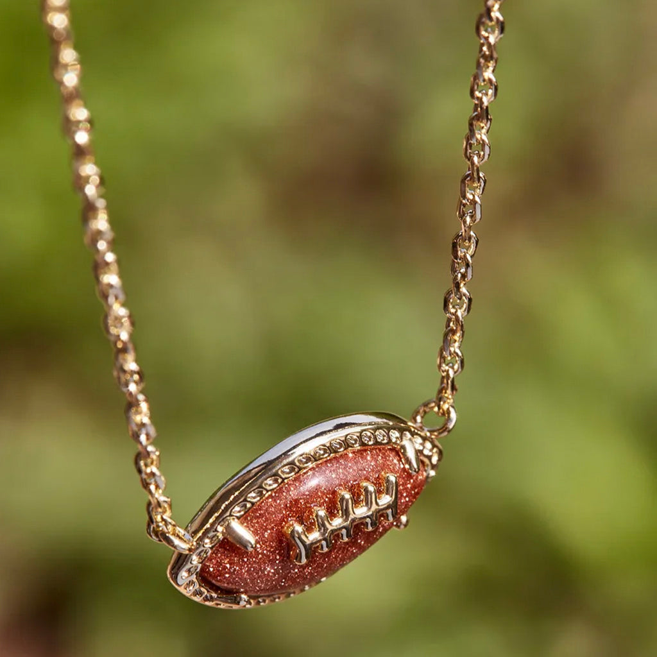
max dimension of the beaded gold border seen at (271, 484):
1.4 centimetres
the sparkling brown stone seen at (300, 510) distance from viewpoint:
5.9 centimetres
